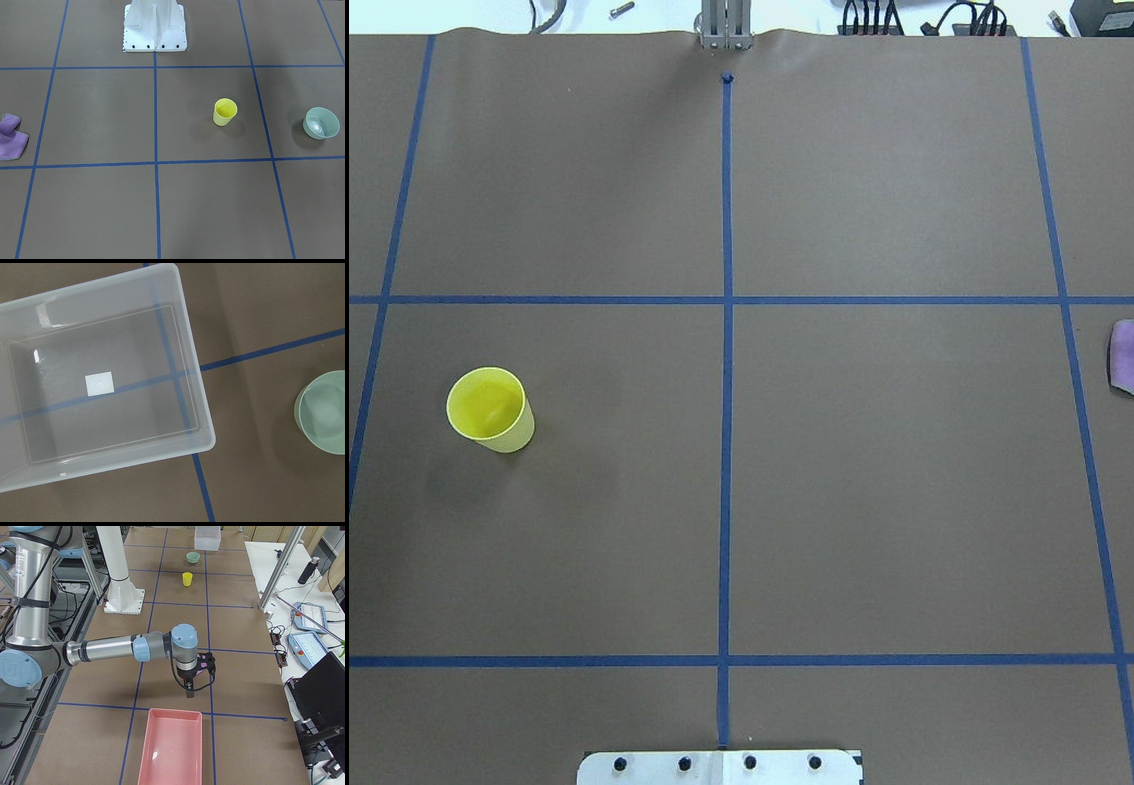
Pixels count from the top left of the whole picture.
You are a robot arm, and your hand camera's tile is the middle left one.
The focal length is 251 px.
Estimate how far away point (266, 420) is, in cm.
40.4
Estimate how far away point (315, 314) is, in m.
0.402
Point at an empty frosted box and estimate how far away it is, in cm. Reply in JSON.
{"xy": [102, 382], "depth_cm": 41.9}
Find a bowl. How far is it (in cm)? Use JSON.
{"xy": [323, 419], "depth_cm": 39.9}
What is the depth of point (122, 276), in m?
0.321
